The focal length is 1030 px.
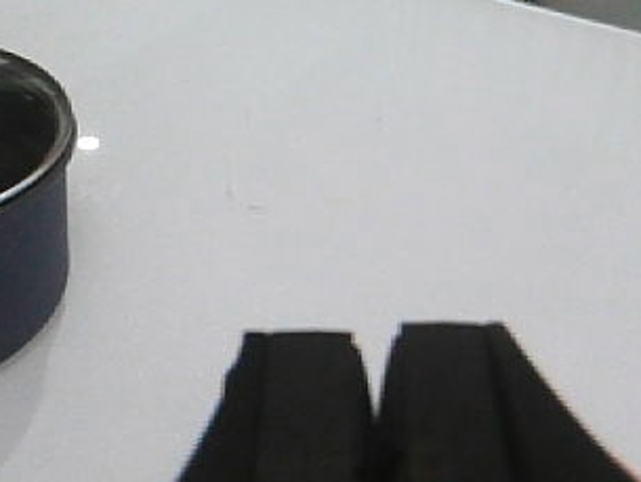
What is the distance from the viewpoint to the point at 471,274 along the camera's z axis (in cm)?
53.7

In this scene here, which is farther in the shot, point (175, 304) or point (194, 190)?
point (194, 190)

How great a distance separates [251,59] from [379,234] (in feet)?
0.72

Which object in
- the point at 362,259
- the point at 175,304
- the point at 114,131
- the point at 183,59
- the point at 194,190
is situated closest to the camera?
the point at 175,304

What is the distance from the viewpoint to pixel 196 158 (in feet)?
2.00

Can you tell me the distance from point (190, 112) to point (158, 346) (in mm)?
218

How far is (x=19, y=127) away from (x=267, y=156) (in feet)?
0.63

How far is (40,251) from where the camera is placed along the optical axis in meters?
0.44

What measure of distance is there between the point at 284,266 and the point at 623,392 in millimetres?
175

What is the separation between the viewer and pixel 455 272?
1.763ft

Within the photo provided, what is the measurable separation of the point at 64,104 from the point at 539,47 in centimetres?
41.7

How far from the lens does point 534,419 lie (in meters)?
0.10

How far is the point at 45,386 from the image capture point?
45.3cm

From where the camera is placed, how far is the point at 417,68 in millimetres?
731

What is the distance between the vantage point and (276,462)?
0.09 metres

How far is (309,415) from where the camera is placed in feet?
0.33

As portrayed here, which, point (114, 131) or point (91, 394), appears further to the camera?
point (114, 131)

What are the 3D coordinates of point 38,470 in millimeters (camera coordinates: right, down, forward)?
(-108, 87, 418)

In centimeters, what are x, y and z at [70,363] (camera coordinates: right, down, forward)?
(-10.9, 5.2, 46.6)

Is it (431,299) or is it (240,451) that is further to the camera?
(431,299)

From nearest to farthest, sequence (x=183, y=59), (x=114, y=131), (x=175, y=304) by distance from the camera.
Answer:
(x=175, y=304)
(x=114, y=131)
(x=183, y=59)

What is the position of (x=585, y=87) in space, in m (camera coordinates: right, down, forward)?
(0.190, -0.109, 0.724)

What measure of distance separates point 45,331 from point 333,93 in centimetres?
28.3
